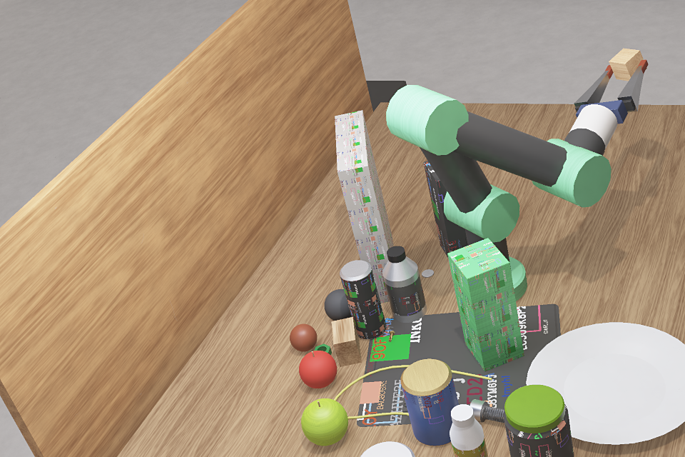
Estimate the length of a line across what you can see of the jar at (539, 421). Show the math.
Actual size ≈ 8.3 cm
Edges: (505, 426), (569, 418)
Size in pixels = √((569 - 505)² + (426 - 418)²) = 64 px
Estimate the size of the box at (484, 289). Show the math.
Actual size ≈ 19.9 cm
Edges: (475, 243), (499, 365)
Size in pixels = √((499 - 475)² + (365 - 243)²) = 124 px
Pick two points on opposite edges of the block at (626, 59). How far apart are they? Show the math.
Actual size ≈ 5.4 cm
Edges: (615, 76), (633, 49)
Size in pixels = √((633 - 615)² + (76 - 49)²) = 32 px
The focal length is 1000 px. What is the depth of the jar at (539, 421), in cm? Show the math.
Distance from the camera = focal length · actual size / size in pixels = 1000 · 8.3 / 64 = 129.7 cm
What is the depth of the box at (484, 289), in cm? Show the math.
Distance from the camera = focal length · actual size / size in pixels = 1000 · 19.9 / 124 = 160.5 cm
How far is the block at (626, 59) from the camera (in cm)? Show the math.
Distance from the camera = focal length · actual size / size in pixels = 1000 · 5.4 / 32 = 168.8 cm
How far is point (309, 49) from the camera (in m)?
2.108
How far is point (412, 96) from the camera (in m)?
1.458
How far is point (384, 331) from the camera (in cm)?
167.9
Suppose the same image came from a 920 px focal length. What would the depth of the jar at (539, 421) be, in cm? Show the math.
Distance from the camera = focal length · actual size / size in pixels = 920 · 8.3 / 64 = 119.3 cm
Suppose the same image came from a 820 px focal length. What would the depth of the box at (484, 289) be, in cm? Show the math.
Distance from the camera = focal length · actual size / size in pixels = 820 · 19.9 / 124 = 131.6 cm
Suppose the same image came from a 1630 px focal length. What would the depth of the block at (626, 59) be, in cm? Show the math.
Distance from the camera = focal length · actual size / size in pixels = 1630 · 5.4 / 32 = 275.1 cm
